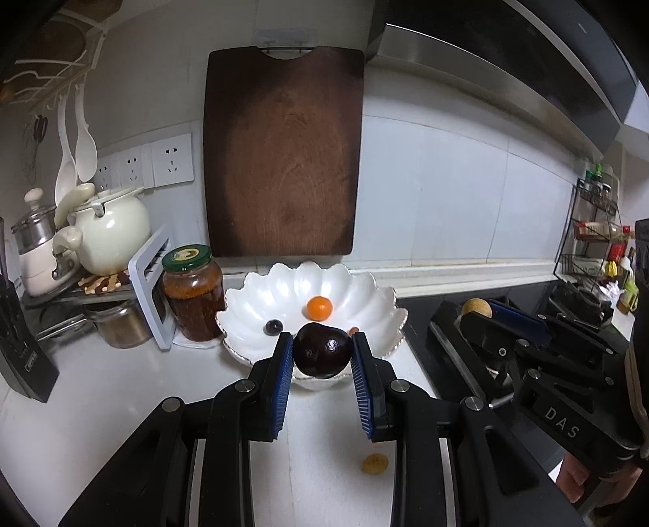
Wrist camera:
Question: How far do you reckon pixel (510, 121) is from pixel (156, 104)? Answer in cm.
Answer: It's about 76.6 centimetres.

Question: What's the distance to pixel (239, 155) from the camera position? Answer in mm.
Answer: 358 millimetres or so.

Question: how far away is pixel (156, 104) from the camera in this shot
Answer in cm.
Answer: That's 29.8 centimetres.

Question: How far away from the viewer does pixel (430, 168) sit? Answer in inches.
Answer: Close to 17.2 inches.

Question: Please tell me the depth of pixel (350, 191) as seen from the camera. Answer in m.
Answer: Close to 0.411 metres.

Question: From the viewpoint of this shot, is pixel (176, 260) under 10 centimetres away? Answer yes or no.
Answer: No

